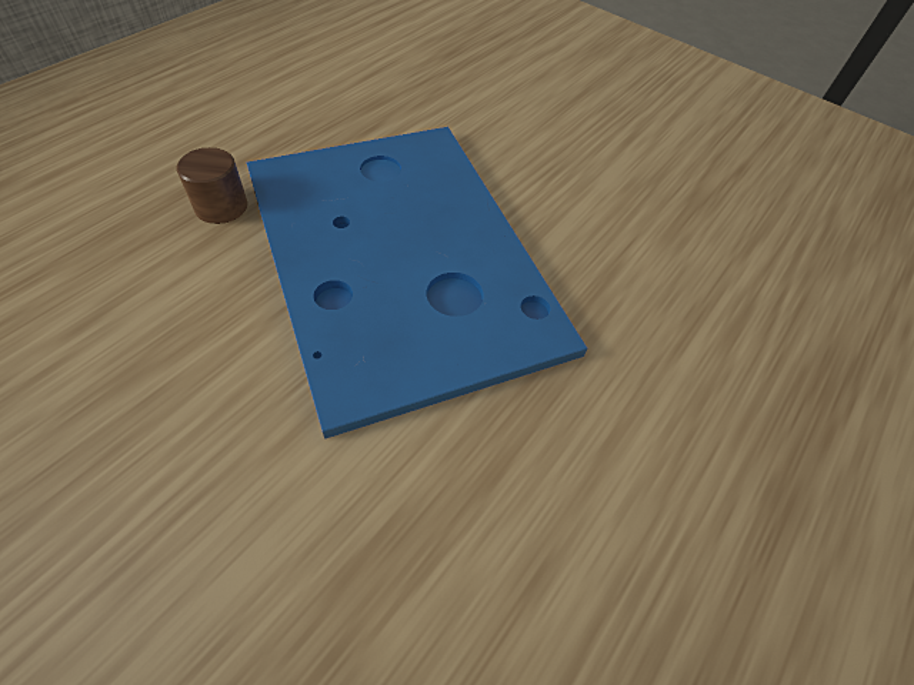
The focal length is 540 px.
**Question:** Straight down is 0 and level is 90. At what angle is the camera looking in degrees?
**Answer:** 35 deg

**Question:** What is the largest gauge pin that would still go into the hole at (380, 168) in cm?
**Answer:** 2.9 centimetres

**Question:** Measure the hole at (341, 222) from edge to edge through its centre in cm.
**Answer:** 1.1 centimetres

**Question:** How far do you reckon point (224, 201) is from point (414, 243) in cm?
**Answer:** 12.1 centimetres

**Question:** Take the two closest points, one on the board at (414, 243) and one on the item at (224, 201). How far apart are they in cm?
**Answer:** 0.6 centimetres

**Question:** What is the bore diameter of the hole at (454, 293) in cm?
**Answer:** 3.4 centimetres

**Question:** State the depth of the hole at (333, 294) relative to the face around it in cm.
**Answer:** 0.7 centimetres

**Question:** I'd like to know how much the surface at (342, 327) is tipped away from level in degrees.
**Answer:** 0 deg

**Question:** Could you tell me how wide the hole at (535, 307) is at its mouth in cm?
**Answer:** 1.8 centimetres

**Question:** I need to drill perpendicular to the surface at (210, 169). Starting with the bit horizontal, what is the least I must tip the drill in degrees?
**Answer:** 90 deg

